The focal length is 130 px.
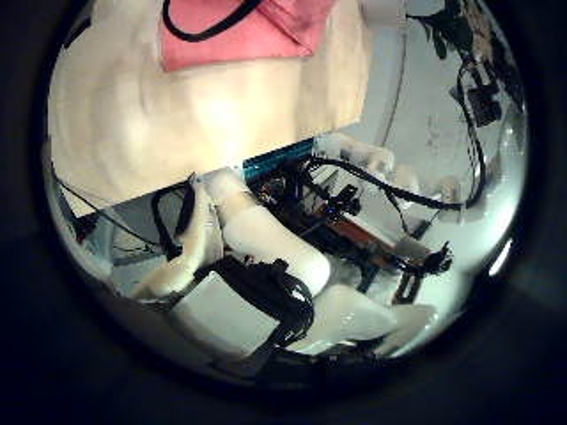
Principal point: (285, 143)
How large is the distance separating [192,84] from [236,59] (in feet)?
0.29

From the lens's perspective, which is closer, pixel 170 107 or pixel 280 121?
pixel 170 107

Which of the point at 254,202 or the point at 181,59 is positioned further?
the point at 254,202

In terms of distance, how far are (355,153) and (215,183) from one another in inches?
17.89

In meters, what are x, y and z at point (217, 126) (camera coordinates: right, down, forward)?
(-0.130, -0.032, 0.237)

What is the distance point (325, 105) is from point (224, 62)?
357mm

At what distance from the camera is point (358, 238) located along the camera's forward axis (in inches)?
46.26

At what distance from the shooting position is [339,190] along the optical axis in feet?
5.06

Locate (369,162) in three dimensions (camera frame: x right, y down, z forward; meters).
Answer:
(0.288, 0.064, 0.413)

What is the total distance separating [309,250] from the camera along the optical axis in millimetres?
151

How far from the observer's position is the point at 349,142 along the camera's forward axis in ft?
1.60

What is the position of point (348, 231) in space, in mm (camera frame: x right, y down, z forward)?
(715, 1003, 1270)

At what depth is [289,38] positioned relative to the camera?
238 mm

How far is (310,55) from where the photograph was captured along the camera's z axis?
0.31 meters

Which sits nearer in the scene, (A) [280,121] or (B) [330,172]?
(A) [280,121]

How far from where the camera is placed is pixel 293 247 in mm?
152

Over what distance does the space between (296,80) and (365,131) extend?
1.11 m

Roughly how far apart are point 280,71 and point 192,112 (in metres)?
0.20

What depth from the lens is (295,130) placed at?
15.57 inches

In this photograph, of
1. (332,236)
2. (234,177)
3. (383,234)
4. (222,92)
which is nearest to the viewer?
(222,92)

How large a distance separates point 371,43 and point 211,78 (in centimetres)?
84.3

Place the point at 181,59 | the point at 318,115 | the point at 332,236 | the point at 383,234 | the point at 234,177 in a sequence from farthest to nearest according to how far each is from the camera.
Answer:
the point at 383,234
the point at 332,236
the point at 318,115
the point at 234,177
the point at 181,59

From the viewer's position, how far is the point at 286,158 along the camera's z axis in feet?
1.62
